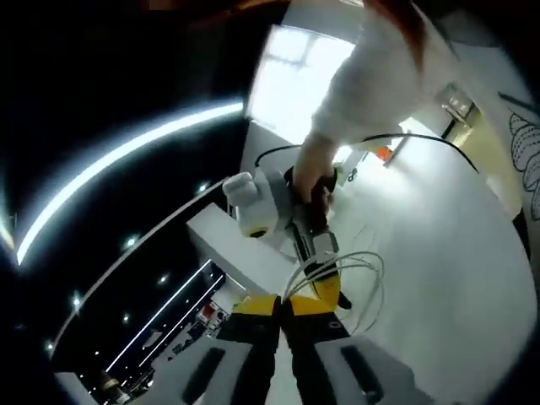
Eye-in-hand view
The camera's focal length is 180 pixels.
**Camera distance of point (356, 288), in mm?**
213 millimeters.

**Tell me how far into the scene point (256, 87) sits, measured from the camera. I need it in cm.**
219.9 centimeters.

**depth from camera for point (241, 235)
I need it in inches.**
115.4 inches.

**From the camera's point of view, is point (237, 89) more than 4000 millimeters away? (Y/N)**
N.

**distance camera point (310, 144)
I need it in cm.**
19.9 centimeters.

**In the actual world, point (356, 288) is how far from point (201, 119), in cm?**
222.6 centimeters.

